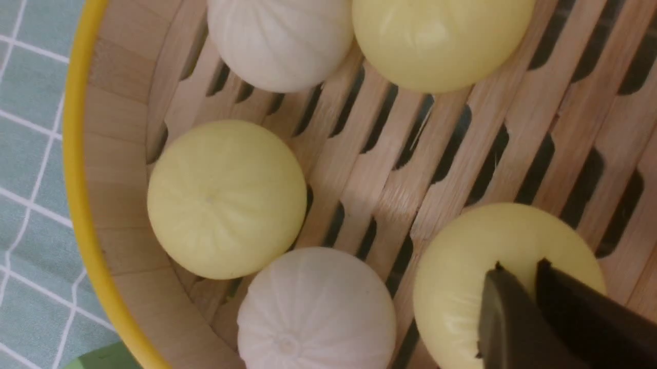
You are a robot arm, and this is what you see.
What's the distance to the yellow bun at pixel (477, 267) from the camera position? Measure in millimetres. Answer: 116mm
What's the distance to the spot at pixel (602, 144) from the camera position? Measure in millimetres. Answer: 152mm
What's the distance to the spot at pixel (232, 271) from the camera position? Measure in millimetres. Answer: 159mm
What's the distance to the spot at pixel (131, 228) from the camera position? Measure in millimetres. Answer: 181mm
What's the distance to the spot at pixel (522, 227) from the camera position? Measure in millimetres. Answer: 118mm
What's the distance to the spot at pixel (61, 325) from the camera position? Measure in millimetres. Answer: 249mm
